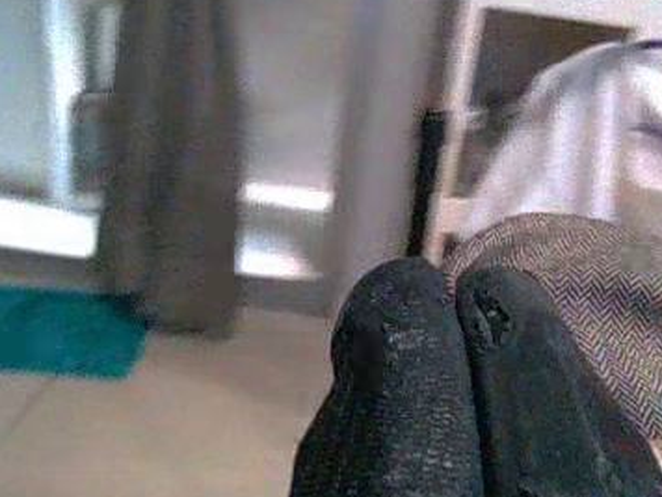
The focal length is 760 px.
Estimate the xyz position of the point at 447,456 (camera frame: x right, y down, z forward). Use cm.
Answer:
(0.9, 1.7, 6.0)

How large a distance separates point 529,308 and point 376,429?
0.03 m

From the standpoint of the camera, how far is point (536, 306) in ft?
0.27

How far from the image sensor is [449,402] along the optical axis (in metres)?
0.07

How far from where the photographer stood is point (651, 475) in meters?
0.06

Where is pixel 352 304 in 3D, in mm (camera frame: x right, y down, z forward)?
(2, 6, 83)

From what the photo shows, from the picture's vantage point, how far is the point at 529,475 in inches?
2.37

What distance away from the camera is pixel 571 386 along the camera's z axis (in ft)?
0.22

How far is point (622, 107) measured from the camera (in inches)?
26.98

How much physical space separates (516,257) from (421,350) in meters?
0.05

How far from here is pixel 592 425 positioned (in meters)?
0.06

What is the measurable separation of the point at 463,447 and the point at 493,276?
3.1 cm

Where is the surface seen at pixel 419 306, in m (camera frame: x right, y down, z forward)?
(0.009, 0.006, 0.076)

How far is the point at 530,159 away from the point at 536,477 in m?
0.72

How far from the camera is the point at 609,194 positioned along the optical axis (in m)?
0.70

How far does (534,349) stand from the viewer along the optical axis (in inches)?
2.87
